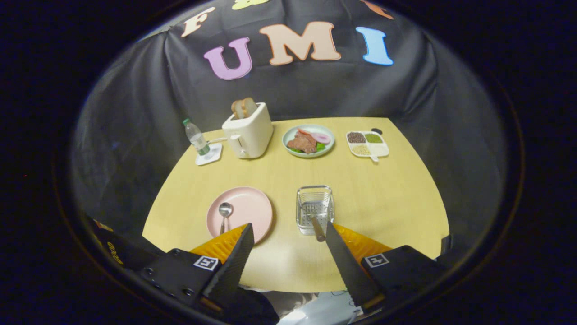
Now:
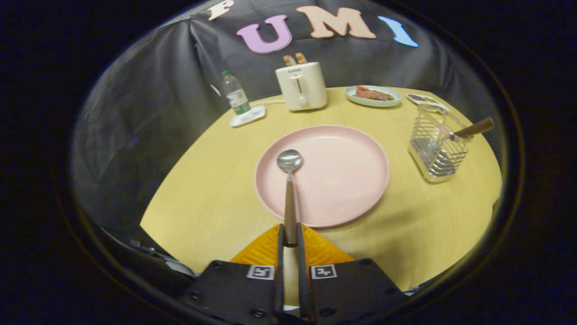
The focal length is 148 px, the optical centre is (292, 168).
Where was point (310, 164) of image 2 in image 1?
[237, 211]
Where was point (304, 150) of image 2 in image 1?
[234, 202]
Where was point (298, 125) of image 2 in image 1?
[238, 175]
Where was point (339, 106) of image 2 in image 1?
[274, 153]
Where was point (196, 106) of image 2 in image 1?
[170, 132]
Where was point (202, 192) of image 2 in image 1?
[181, 221]
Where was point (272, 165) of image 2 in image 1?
[216, 211]
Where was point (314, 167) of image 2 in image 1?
[239, 212]
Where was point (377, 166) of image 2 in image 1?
[269, 221]
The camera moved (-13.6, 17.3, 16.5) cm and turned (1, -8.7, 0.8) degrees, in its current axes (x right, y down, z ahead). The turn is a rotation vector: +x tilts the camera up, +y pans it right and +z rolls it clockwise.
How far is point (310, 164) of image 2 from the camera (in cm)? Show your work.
Match in image 1: (237, 211)
Lens distortion: too large to triangulate
Depth by eye: about 26.1 cm
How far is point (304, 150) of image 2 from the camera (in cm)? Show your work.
Match in image 1: (234, 202)
Lens distortion: too large to triangulate
Depth by eye: about 28.8 cm
